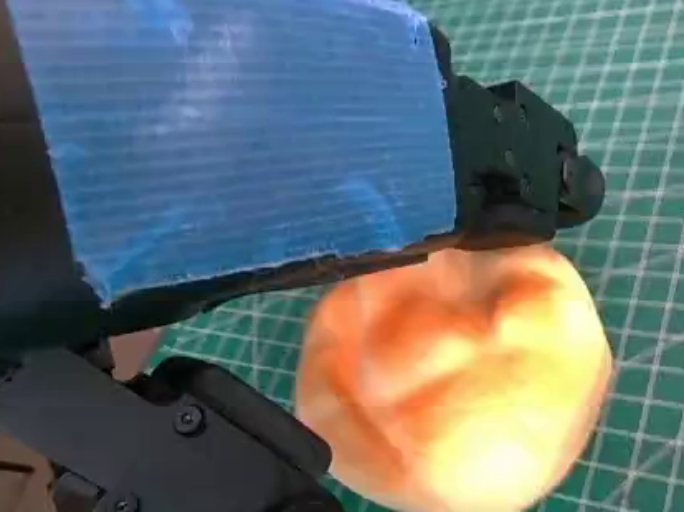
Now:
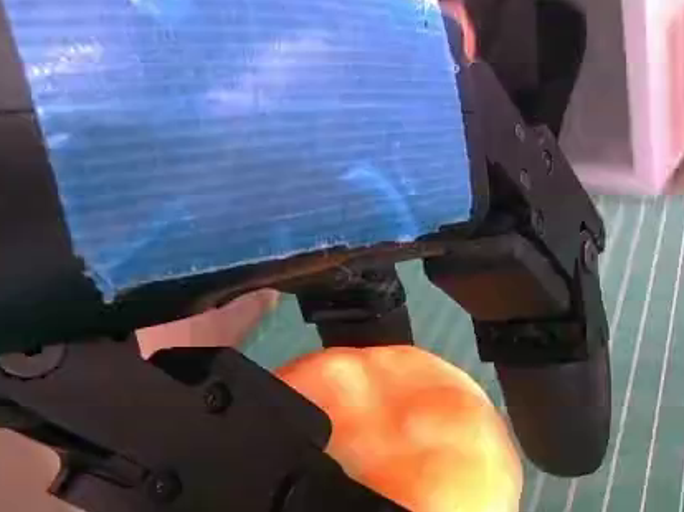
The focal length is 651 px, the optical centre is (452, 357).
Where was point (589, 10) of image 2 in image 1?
out of view
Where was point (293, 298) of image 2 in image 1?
hidden
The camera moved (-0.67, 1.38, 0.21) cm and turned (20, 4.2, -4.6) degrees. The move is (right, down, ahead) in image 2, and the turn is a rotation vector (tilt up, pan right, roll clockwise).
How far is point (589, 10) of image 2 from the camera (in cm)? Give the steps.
Same point in image 1: out of view, so can't triangulate
Estimated depth ≈ 146.6 cm
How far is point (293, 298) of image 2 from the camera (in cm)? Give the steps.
Same point in image 1: hidden, so can't triangulate
Estimated depth ≈ 29.4 cm
